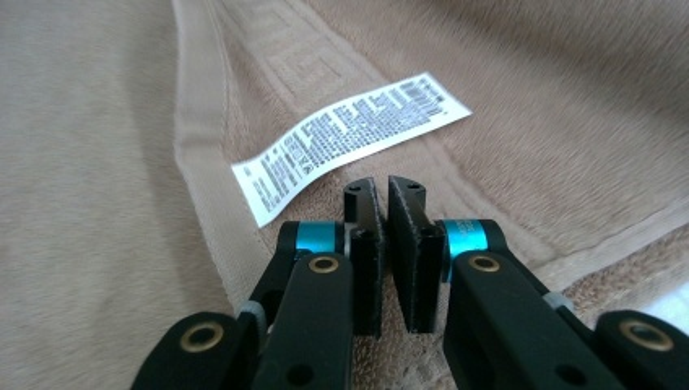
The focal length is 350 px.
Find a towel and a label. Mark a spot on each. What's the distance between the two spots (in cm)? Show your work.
Towel: pixel (569, 104), depth ≈ 16.8 cm
Label: pixel (350, 142), depth ≈ 16.9 cm
Offset across the image ≈ 10.6 cm
Depth offset = 16.9 − 16.8 = 0.1 cm
Distance = √(offset across the image² + depth offset²) = √(10.6² + 0.1²) = 10.6 cm
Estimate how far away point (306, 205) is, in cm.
15.2
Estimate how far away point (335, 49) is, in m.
0.21
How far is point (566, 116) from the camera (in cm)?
16.6
